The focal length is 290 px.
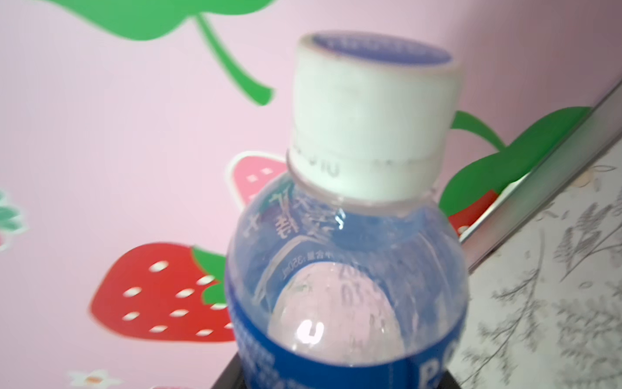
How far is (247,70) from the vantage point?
0.534 feet

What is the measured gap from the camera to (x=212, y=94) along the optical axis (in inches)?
6.77

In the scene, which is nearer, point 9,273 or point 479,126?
point 479,126

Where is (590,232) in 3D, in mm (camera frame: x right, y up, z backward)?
(146, -19, -140)

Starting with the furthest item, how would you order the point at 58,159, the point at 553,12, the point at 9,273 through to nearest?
1. the point at 9,273
2. the point at 58,159
3. the point at 553,12

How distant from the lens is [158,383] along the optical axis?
0.431 m

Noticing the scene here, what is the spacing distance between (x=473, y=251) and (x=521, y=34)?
14.0 centimetres

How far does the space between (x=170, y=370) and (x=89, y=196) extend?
28.5cm

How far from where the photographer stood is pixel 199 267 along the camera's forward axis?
27.2 cm

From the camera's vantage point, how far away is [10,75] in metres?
0.167

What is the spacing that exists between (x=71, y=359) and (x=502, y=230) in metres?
0.480

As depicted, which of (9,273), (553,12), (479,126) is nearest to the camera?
(553,12)

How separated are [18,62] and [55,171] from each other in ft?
0.222

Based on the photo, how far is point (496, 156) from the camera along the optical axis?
0.628 ft

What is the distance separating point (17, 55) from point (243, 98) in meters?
0.110

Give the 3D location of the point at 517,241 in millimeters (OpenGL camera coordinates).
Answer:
(133, -28, -178)

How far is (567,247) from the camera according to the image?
5.88 inches

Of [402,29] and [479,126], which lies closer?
[402,29]

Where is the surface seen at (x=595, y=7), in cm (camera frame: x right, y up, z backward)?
(14.5, 8.9, -13.5)

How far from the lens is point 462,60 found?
0.505ft

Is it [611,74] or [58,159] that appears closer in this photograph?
[611,74]

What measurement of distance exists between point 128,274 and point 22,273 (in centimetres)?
8.3

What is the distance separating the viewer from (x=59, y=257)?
0.262 metres
